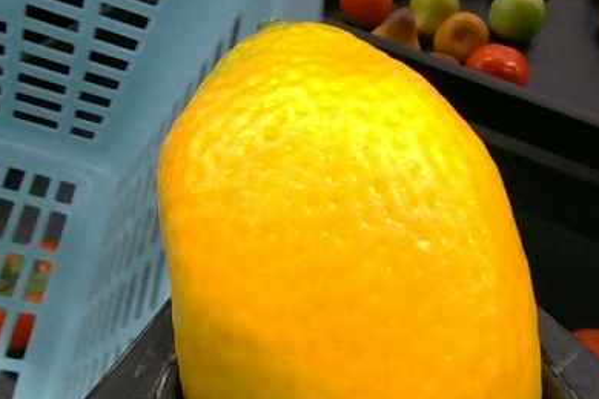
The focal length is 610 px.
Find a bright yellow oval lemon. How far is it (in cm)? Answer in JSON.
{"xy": [350, 281], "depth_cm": 6.6}
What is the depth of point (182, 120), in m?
0.082
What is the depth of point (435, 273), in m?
0.067
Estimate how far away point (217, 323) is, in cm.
6.8
